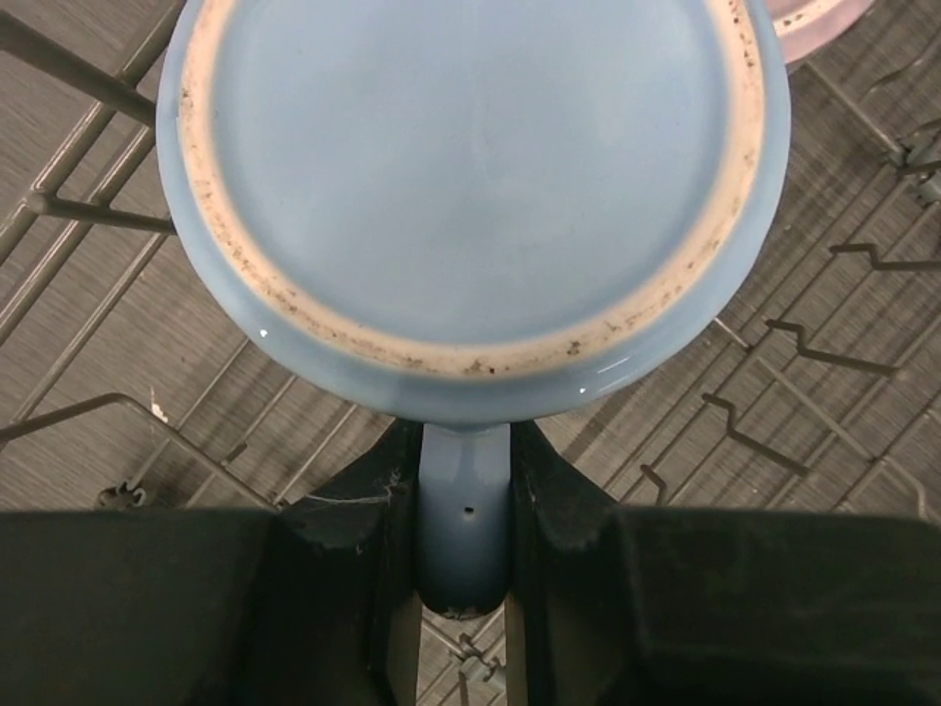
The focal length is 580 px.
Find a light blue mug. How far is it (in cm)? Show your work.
Pixel: (468, 212)
Endpoints: (213, 295), (731, 295)
Span in pixels = 731 - 213 = 518 px
True span ~ 7.7 cm
Distance from the camera = focal length * true span / span in pixels = 580 * 7.7 / 518 = 8.6 cm
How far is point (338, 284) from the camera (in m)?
0.084
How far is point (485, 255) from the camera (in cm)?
8.3
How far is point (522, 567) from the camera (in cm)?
9.0
